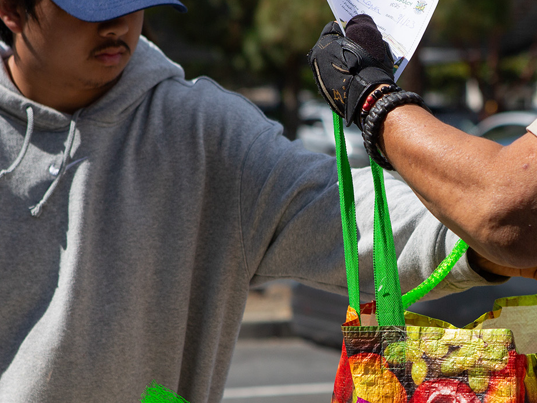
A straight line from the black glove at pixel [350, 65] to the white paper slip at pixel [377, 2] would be 0.16 meters long.
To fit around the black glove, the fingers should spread 0.12 meters.
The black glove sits 1.63 meters from the camera.
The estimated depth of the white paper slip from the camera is 1.76 meters.
